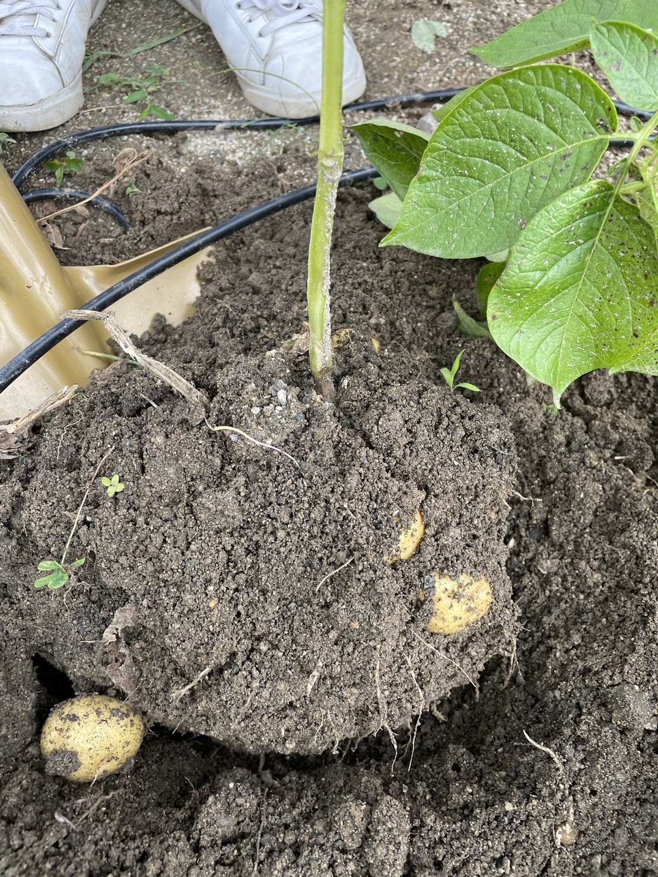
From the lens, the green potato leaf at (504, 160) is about 18.9 inches away.
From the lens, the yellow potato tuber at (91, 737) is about 21.2 inches away.
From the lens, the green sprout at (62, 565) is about 21.7 inches away.
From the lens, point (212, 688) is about 21.5 inches away.
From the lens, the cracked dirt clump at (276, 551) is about 21.1 inches away.
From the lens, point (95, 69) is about 35.9 inches away.
